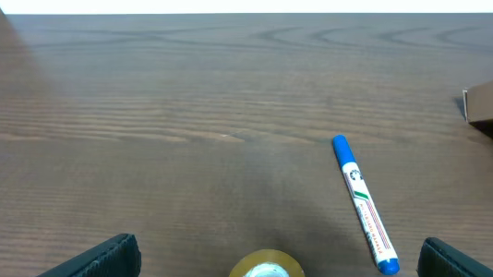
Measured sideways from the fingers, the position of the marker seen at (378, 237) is 3.1 in right.
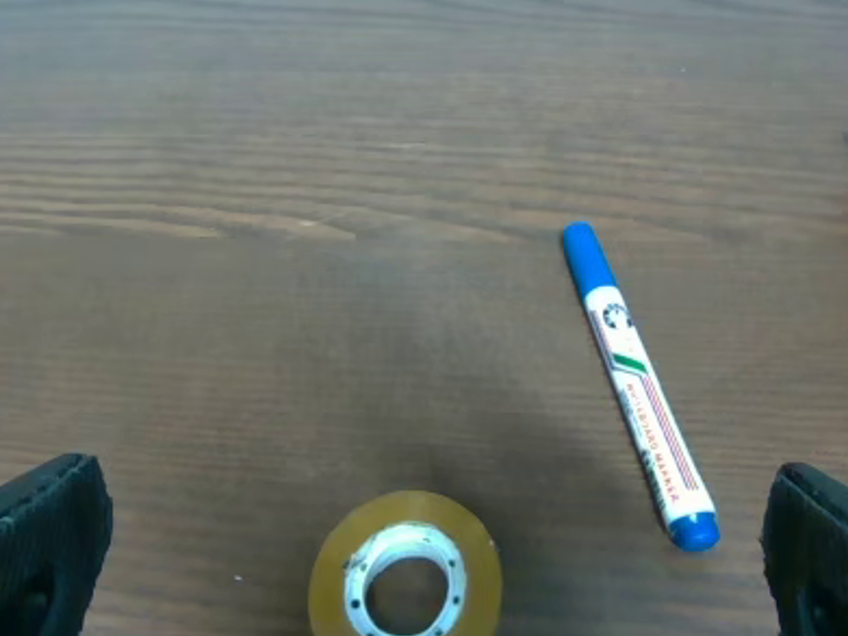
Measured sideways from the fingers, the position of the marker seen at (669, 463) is 3.1 in right.
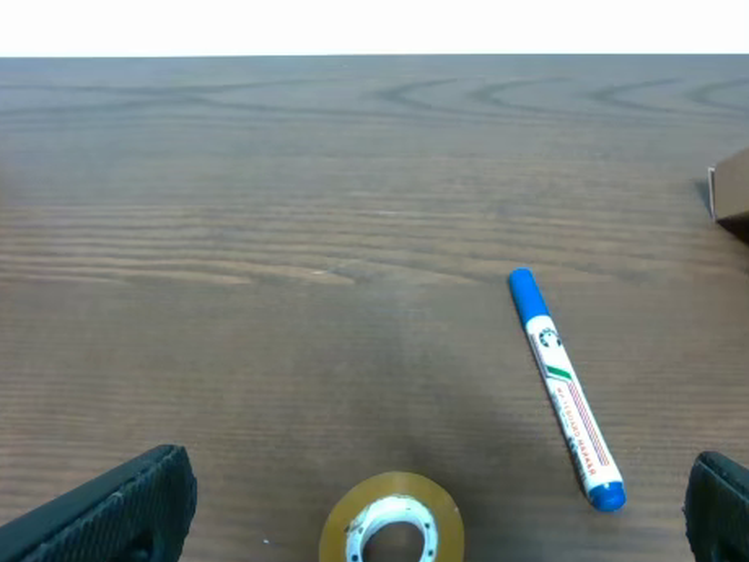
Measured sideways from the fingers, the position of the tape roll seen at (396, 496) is 0.6 in left.
